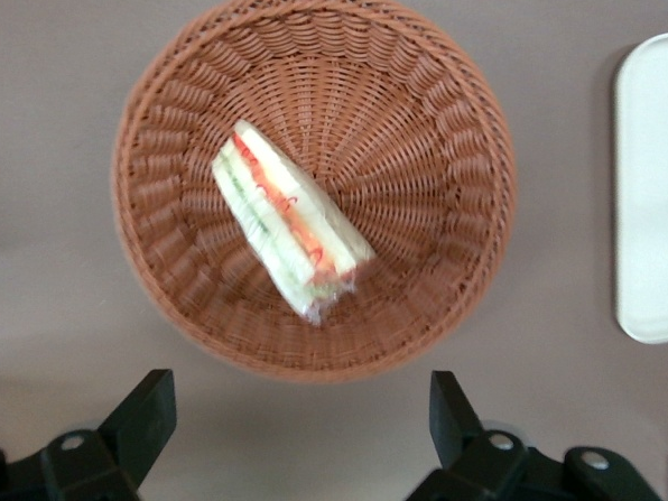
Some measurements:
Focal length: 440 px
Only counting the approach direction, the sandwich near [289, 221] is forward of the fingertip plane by 121 mm.
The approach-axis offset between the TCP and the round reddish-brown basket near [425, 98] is 190 mm.
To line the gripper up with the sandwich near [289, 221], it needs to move 18 mm to the left.
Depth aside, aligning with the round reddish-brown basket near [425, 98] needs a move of 80 mm to the right and 129 mm up.
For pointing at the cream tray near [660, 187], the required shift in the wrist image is up.
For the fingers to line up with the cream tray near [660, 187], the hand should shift 290 mm to the right.
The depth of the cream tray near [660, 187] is 370 mm.
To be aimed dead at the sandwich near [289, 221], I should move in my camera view up.
